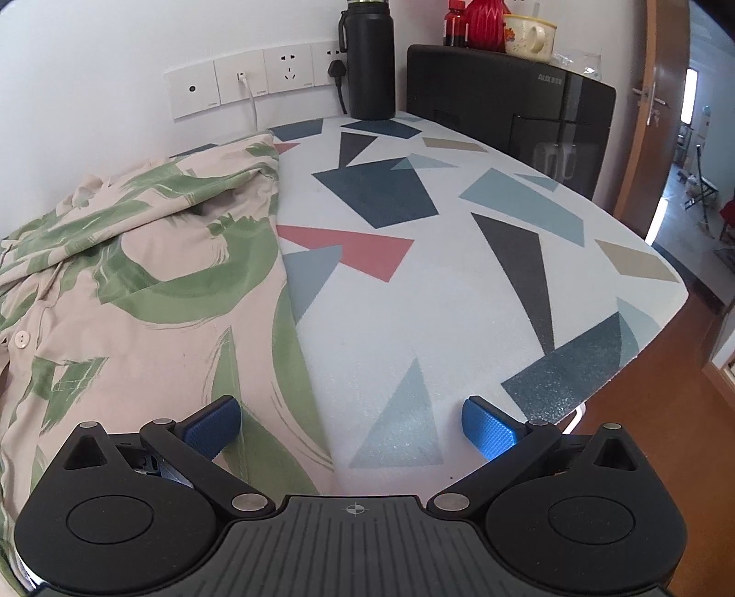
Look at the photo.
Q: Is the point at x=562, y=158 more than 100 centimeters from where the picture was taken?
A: no
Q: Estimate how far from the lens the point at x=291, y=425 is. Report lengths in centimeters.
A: In camera coordinates, the point at x=291, y=425 has a depth of 15.1 centimeters.
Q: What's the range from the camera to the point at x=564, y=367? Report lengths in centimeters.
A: From where the picture was taken, the point at x=564, y=367 is about 16.0 centimeters away.
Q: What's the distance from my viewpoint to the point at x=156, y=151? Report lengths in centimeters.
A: Along the camera's viewing axis, the point at x=156, y=151 is 48.2 centimeters out.
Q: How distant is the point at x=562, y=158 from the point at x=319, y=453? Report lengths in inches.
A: Straight-line distance, the point at x=319, y=453 to the point at x=562, y=158: 23.3 inches.
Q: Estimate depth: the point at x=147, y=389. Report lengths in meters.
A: Seen from the camera, the point at x=147, y=389 lies at a depth of 0.160 meters.
